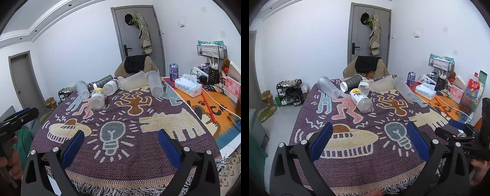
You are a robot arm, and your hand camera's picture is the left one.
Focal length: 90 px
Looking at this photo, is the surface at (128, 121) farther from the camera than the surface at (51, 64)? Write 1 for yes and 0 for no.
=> 0
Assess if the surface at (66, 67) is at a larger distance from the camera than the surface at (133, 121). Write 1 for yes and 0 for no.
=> 1
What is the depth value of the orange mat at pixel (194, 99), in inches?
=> 13.0 inches
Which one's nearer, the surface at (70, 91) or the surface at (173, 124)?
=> the surface at (173, 124)
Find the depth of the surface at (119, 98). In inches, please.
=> 18.1 inches
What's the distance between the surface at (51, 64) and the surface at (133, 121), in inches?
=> 100.3 inches
